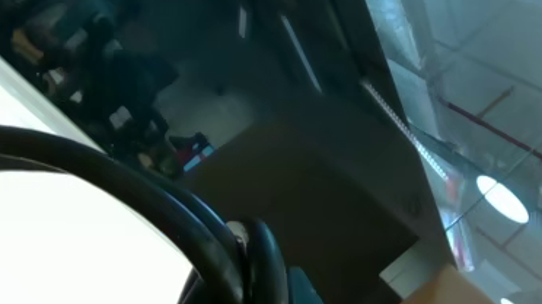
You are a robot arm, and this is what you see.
deeper of the spot at pixel [101, 258] and the spot at pixel [305, 54]: The spot at pixel [305, 54].
the spot at pixel [254, 114] z-depth: 93.4 centimetres.
the spot at pixel [63, 272] depth estimate: 62.6 centimetres.
dist the spot at pixel [75, 50] to the spot at pixel [168, 6]: 16.5 centimetres.
viewer distance to the spot at pixel [75, 50]: 71.4 centimetres.
nearer the camera, the spot at pixel [5, 195] or the spot at pixel [168, 6]: The spot at pixel [5, 195].
Distance (the spot at pixel [63, 272], the spot at pixel [5, 195]): 15.0 centimetres.
point-to-point distance the spot at pixel [101, 258]–the spot at pixel [254, 114]: 41.3 centimetres.
